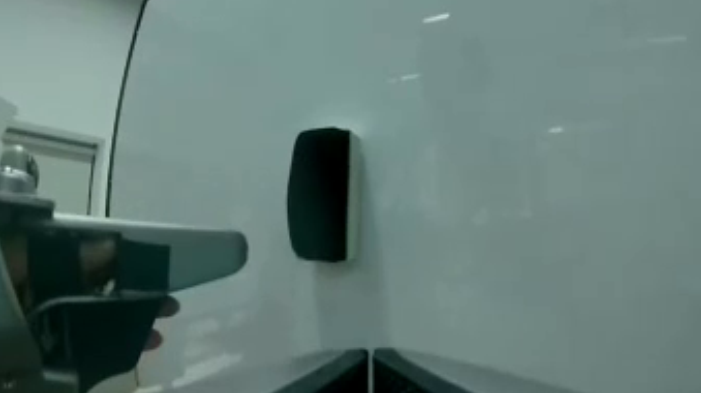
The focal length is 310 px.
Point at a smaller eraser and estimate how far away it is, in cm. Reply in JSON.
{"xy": [319, 197], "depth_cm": 24.8}
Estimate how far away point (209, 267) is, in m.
0.13
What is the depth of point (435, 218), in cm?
23.4
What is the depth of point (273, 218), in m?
0.31
